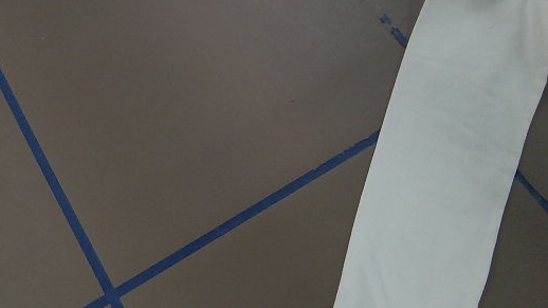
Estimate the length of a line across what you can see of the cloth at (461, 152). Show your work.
Physical size ≈ 13.3 cm
Edge pixels: (382, 130), (515, 168)
Size in the image = sqrt((515 - 382)^2 + (168 - 130)^2) = 138 px
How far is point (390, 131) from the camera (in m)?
0.506
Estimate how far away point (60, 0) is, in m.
0.583
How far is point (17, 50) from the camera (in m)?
0.563
